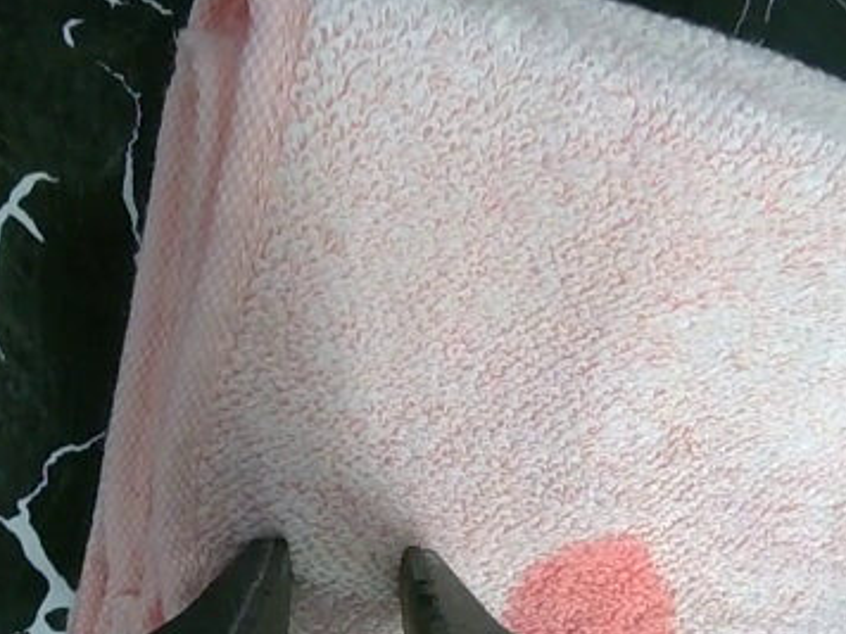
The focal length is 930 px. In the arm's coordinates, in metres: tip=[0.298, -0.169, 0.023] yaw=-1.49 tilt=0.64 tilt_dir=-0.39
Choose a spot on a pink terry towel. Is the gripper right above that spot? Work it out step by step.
Pink terry towel: pixel (538, 281)
Spot straight below the gripper: (343, 575)
Error right in the image ~ 0.027 m
Error up in the image ~ 0.048 m
Image right, in the arm's axes = (cos(yaw), sin(yaw)) = (cos(-1.49), sin(-1.49)) = (0.081, -0.997)
Image up, in the arm's axes = (-sin(yaw), cos(yaw)) = (0.997, 0.081)
Move = error right * image right + error up * image up = 0.027 * (0.081, -0.997) + 0.048 * (0.997, 0.081) = (0.050, -0.023) m
Goal = tip + move = (0.298, -0.169) + (0.050, -0.023) = (0.348, -0.192) m
Distance to move = sqrt(0.050**2 + (-0.023)**2) = 0.055 m
Lined up (within 0.02 m)? 0.055 >= 0.02, so no
